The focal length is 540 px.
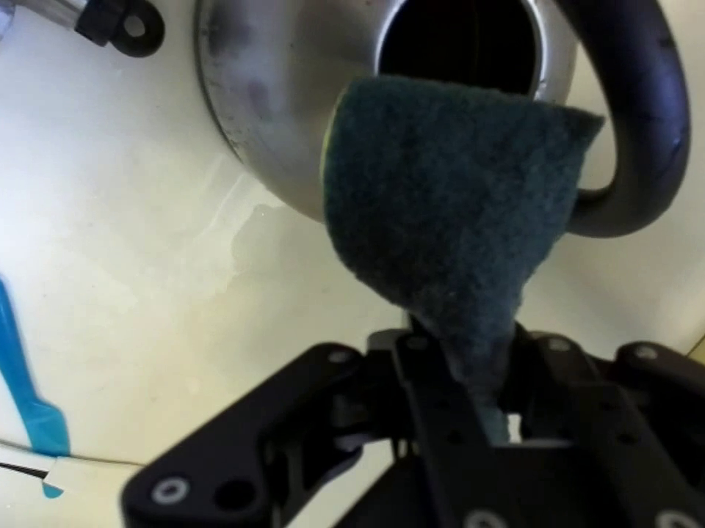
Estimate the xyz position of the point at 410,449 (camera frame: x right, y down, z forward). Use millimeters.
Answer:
(11, 35, 101)

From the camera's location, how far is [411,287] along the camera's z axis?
138 mm

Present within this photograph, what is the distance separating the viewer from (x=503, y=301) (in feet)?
0.434

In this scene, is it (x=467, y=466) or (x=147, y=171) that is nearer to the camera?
(x=467, y=466)

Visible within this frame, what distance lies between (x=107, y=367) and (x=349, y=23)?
26.9 cm

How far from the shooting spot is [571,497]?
0.083m

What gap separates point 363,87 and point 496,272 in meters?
0.059

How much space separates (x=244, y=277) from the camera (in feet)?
1.182

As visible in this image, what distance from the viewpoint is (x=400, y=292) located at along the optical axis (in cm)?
14.0

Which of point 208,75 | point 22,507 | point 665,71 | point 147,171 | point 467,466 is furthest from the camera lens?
point 22,507

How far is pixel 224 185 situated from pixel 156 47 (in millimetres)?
87

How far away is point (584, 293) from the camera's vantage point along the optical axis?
349 mm

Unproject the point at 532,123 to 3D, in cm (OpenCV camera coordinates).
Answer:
(4.4, -3.4, 13.1)

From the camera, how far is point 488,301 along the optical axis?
0.131 metres

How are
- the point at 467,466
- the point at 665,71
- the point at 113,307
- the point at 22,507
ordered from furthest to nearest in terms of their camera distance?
the point at 22,507 > the point at 113,307 > the point at 665,71 > the point at 467,466

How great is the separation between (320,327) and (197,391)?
0.098m

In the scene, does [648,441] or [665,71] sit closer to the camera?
[648,441]

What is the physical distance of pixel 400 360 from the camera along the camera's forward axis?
0.123m

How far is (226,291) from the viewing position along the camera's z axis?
35.9 centimetres

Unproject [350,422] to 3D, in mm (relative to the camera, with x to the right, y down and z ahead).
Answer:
(0, 35, 120)

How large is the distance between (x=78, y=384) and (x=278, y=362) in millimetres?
132

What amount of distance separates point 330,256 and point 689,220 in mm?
222

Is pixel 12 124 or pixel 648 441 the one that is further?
pixel 12 124
